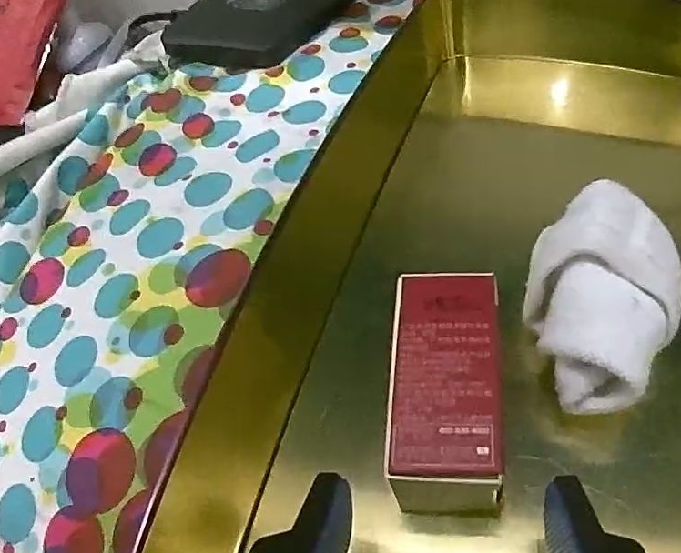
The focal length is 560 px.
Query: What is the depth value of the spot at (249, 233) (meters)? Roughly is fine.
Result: 0.24
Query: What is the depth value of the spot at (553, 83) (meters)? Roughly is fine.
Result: 0.26
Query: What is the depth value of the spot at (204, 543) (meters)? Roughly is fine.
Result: 0.13
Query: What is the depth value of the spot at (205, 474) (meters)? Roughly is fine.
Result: 0.13
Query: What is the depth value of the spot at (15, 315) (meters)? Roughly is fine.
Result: 0.24
